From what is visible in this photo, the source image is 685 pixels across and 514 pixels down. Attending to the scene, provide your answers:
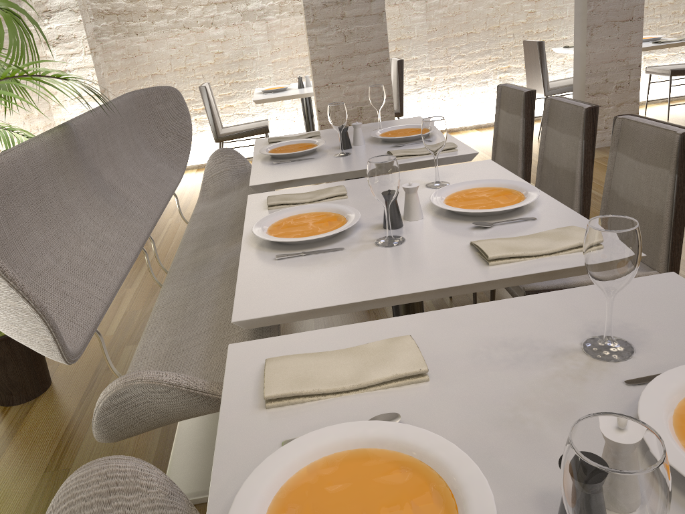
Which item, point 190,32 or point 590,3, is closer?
point 590,3

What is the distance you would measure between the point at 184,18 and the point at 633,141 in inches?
194

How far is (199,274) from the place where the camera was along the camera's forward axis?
7.69 ft

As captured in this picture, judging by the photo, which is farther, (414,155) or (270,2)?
(270,2)

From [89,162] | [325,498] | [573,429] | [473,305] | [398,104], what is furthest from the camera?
[398,104]

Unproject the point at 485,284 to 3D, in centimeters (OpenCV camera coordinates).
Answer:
(32, 12, 132)

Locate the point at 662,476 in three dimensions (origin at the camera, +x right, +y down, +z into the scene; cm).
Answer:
(25, 19, 46)

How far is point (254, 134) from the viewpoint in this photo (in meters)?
5.42

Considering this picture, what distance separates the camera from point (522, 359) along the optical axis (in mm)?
1010

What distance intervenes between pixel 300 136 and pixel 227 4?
11.0 feet

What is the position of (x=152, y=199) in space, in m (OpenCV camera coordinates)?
(-0.87, -0.15, 2.71)

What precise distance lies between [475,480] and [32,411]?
7.30 ft

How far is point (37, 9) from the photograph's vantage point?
14.0 feet

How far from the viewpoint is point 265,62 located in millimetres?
6041

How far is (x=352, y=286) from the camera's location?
1.36 meters

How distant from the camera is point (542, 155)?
8.76 ft

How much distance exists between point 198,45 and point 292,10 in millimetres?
1003

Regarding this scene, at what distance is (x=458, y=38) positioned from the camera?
6.18m

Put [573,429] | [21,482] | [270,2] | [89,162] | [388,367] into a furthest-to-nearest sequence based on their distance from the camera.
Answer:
[270,2] > [89,162] > [21,482] > [388,367] > [573,429]

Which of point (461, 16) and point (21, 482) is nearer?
point (21, 482)

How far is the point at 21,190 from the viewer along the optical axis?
172cm

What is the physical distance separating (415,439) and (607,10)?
493cm

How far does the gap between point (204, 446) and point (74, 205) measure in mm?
952
